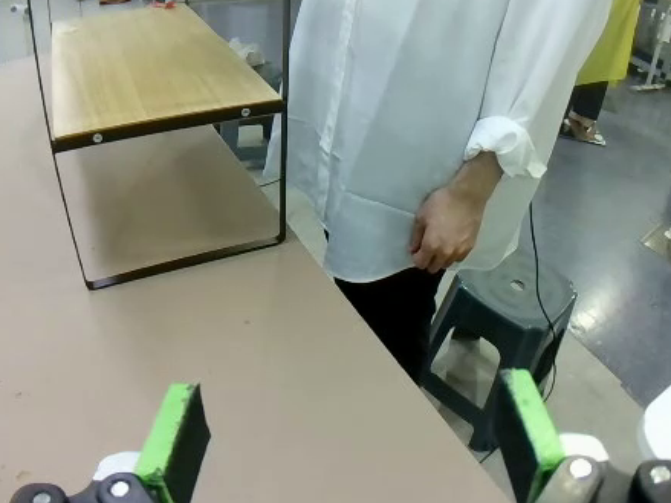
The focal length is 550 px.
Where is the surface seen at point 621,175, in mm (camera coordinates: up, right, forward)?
(400, 1533, 2659)

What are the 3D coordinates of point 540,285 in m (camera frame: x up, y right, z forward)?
(-0.085, 0.509, 1.303)

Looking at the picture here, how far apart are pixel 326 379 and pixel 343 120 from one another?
0.380m

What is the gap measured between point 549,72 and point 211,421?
49.8cm

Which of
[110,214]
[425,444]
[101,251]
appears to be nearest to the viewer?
[425,444]

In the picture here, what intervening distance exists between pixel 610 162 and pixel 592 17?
8.408ft

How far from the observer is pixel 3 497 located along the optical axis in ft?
1.049

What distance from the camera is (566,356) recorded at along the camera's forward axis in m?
1.644

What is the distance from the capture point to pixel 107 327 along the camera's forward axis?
46.3 centimetres

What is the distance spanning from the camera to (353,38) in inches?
25.09

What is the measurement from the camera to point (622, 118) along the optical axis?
3.328m

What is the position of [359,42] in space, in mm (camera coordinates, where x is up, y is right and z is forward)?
(253, 30, 632)

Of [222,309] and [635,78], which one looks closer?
[222,309]

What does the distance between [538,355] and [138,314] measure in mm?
1008

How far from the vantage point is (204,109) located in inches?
17.88

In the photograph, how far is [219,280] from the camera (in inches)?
20.69

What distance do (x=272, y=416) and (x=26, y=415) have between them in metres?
0.200

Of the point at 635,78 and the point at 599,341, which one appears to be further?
the point at 635,78

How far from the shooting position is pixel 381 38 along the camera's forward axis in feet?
2.013

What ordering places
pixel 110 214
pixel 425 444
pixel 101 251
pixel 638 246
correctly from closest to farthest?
pixel 425 444
pixel 101 251
pixel 110 214
pixel 638 246

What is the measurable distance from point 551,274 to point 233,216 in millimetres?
1003

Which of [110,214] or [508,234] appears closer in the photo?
[110,214]

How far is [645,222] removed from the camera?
232.1 cm
